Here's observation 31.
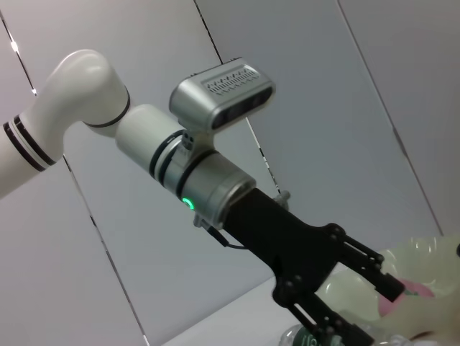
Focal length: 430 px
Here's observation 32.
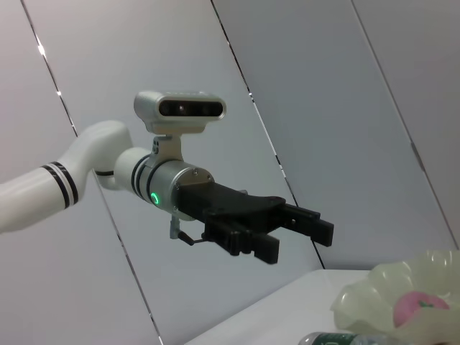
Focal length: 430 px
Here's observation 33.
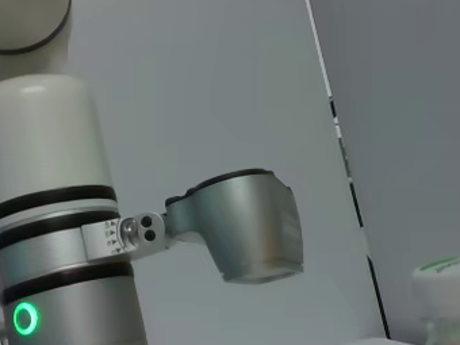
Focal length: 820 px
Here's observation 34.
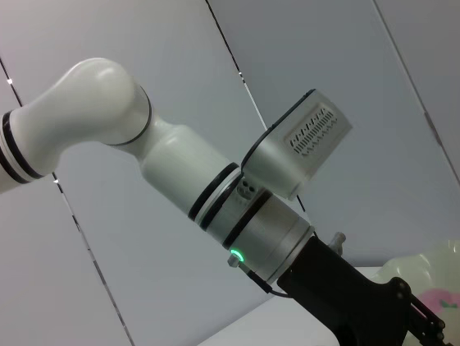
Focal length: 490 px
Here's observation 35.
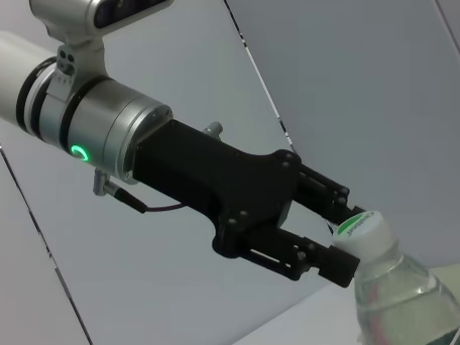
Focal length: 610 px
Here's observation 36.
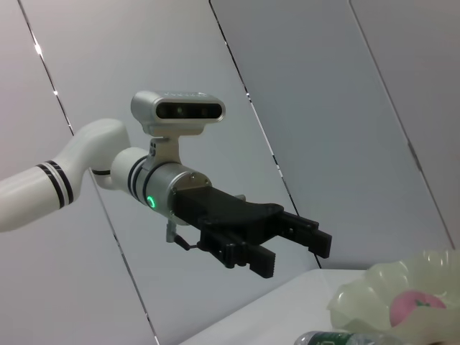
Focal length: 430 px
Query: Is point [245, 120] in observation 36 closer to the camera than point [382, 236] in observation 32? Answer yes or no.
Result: no
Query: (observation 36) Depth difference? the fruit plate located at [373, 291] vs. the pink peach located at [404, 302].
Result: around 0.107 m
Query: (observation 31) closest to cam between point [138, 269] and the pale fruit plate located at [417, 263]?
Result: the pale fruit plate located at [417, 263]
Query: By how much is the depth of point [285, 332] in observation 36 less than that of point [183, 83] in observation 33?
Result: 0.156 m
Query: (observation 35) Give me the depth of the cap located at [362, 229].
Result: around 0.373 m
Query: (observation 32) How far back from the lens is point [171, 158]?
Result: around 0.476 m
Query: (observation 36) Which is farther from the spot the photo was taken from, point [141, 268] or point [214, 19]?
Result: point [214, 19]
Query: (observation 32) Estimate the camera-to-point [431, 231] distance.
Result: around 0.698 m
